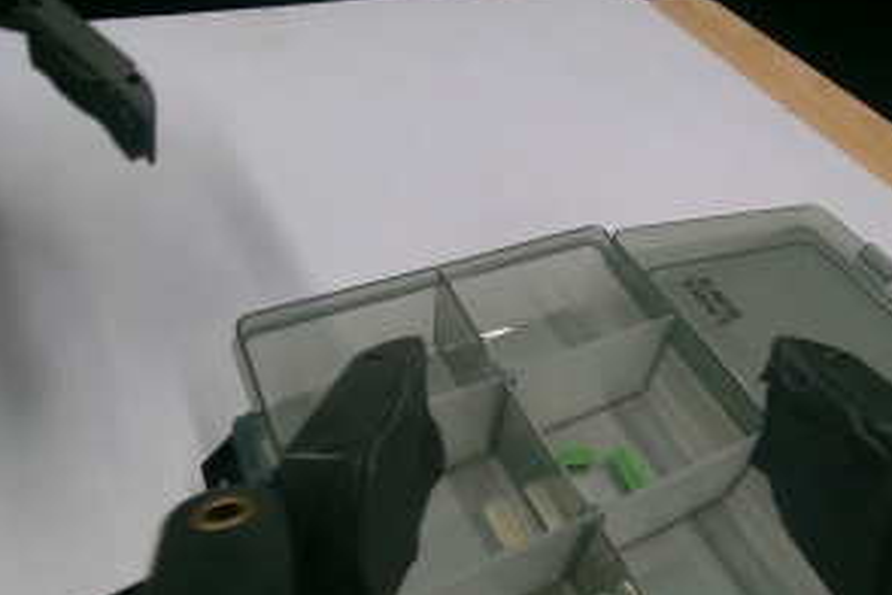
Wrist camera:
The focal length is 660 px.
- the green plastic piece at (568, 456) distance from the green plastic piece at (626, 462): 20 mm
